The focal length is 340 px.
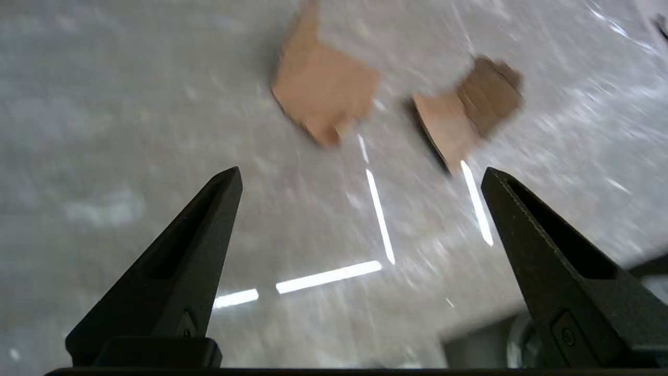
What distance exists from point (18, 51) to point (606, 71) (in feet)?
2.626

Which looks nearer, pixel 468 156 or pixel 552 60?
pixel 468 156

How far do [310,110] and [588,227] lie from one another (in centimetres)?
39.4

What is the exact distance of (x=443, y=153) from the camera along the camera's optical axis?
36.3cm

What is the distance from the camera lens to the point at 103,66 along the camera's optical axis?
0.251 m

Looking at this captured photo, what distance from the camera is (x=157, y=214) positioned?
0.235 m

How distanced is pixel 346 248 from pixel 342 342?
0.073 meters

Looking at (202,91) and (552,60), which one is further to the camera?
(552,60)

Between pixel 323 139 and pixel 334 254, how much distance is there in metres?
0.103

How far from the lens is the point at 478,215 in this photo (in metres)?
0.362

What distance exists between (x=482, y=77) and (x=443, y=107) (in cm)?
5.1

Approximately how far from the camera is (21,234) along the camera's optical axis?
0.201 m

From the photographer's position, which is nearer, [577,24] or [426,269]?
[426,269]

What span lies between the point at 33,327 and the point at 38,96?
0.484ft

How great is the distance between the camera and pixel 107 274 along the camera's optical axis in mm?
212

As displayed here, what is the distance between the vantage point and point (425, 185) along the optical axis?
1.131ft

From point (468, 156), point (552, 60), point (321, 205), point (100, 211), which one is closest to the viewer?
point (100, 211)

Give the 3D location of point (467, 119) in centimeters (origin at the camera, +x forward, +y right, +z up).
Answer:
(37.3, 14.7, 8.0)

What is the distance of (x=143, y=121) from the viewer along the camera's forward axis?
0.822ft

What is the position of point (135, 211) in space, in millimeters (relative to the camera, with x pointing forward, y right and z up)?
(230, -134, -14)

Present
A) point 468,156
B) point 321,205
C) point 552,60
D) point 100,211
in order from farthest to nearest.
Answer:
point 552,60 → point 468,156 → point 321,205 → point 100,211

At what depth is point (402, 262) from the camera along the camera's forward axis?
0.306 m

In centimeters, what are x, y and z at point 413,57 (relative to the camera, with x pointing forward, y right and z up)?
(39.8, 9.4, 15.8)
